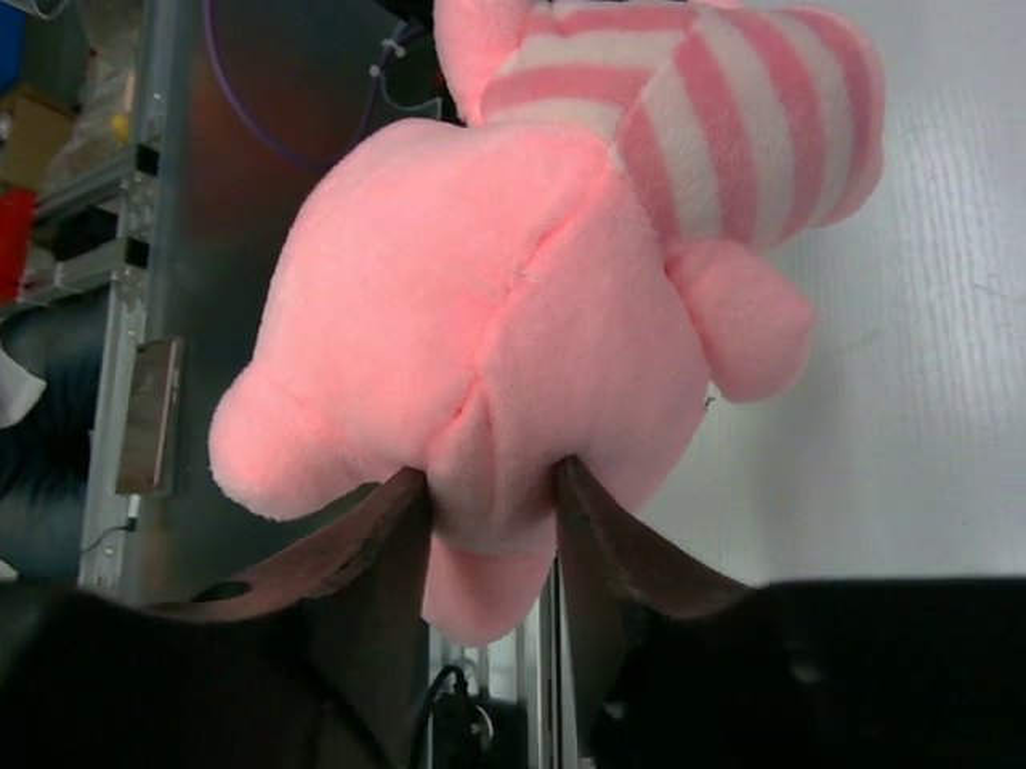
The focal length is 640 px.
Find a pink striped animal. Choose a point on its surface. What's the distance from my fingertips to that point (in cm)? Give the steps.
Where the fingertips would meet: pixel (493, 471), depth ≈ 14.9 cm
Pink striped animal: pixel (521, 289), depth ≈ 13.4 cm
Ahead = object depth - fingertip depth = 13.4 - 14.9 = -1.5 cm
Right of the fingertips ≈ 0.6 cm
Down from the fingertips ≈ -4.0 cm
Total distance = √(ahead² + right² + down²) = √((-1.5)² + 0.6² + (-4.0)²) = 4.3 cm
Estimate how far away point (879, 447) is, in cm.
32.2
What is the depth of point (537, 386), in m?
0.137
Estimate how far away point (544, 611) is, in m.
0.410
